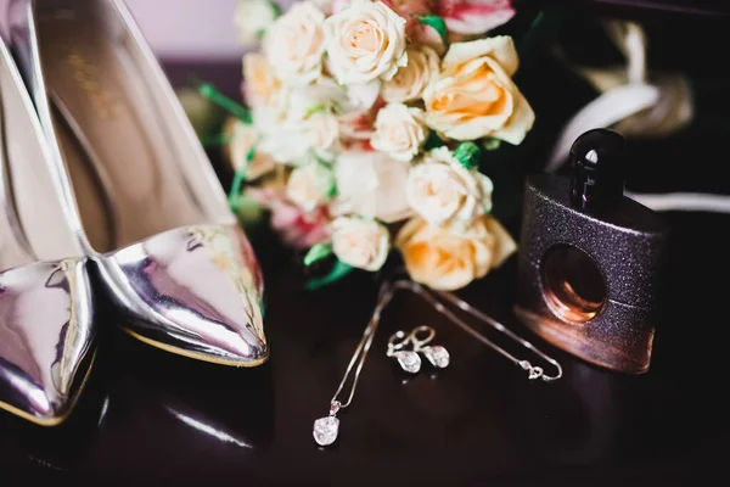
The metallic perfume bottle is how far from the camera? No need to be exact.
524 mm
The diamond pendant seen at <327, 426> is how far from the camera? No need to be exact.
514 mm
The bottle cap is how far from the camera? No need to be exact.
502 mm
